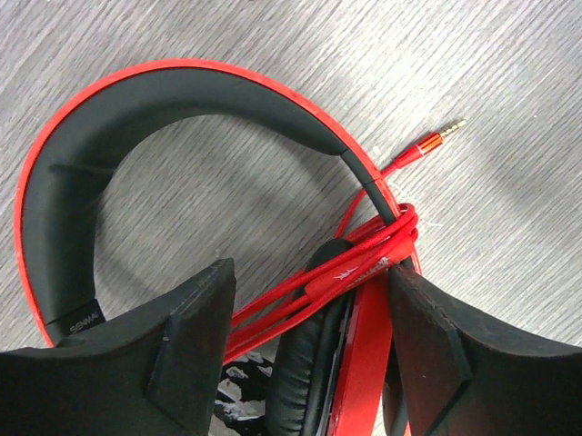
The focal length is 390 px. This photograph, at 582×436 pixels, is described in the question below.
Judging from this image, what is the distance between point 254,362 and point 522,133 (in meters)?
0.18

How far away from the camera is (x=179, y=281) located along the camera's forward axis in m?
0.20

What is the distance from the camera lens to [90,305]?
0.18 meters

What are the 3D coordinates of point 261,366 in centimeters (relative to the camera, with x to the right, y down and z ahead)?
(-1.4, 7.4, 19.6)

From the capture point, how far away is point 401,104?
0.599 ft

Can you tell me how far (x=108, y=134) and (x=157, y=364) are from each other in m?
0.10

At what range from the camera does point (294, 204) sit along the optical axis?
195 mm

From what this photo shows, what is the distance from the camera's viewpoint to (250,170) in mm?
190

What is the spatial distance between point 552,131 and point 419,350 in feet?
0.49

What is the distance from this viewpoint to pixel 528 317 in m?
0.22

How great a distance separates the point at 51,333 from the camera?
166 mm

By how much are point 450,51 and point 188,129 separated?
0.13 m

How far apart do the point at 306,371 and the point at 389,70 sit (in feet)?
0.44

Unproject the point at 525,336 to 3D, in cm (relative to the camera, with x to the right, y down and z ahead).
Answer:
(4.7, 2.4, 7.6)

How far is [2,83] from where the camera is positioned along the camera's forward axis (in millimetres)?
175

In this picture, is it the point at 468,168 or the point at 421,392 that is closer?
the point at 421,392

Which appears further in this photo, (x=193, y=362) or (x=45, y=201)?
(x=45, y=201)

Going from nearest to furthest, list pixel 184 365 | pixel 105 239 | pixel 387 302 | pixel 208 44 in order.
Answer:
pixel 184 365 < pixel 387 302 < pixel 208 44 < pixel 105 239

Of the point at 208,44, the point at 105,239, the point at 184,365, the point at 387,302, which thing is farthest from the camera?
the point at 105,239

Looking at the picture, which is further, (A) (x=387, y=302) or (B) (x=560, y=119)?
(B) (x=560, y=119)

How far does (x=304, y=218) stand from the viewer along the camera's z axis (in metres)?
0.20

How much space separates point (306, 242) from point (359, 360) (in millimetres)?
78

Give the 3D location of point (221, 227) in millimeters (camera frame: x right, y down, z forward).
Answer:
(-34, 5, 198)
